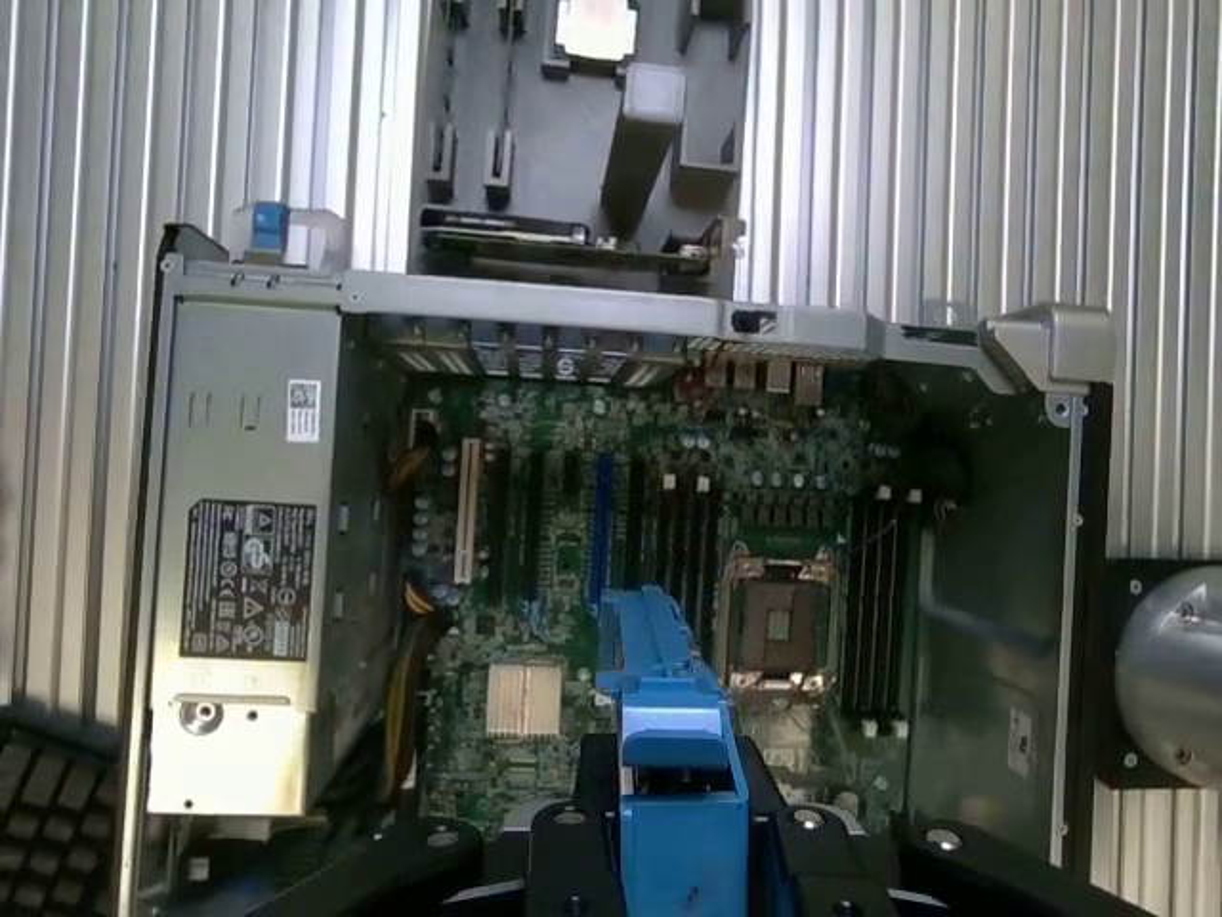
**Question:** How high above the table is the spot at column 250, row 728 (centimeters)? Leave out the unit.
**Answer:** 16.9

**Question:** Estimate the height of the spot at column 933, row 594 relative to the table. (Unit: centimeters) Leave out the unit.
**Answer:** 3.1

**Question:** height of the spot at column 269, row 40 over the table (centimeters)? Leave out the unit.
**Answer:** 0.0

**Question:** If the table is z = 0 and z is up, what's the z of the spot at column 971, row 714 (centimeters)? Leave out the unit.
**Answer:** 8.2

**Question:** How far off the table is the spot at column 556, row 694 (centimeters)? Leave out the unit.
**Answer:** 2.8

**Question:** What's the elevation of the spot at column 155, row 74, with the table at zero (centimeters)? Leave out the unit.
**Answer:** 0.0

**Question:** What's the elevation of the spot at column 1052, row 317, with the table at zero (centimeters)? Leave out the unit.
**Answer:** 16.9

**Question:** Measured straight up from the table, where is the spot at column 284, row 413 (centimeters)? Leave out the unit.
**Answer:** 16.9

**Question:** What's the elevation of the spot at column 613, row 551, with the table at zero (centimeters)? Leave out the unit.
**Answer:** 2.2

